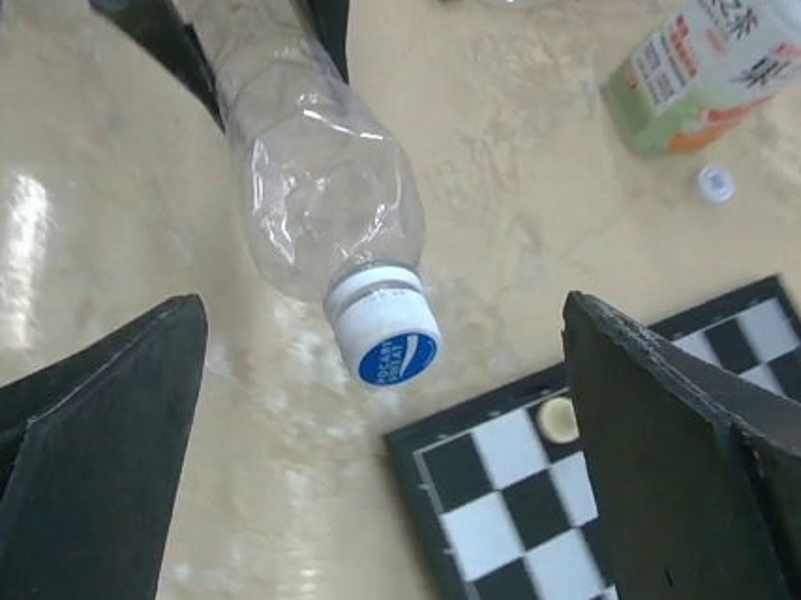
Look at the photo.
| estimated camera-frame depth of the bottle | 9.6 inches |
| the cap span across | 1.1 inches |
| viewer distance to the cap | 8.3 inches |
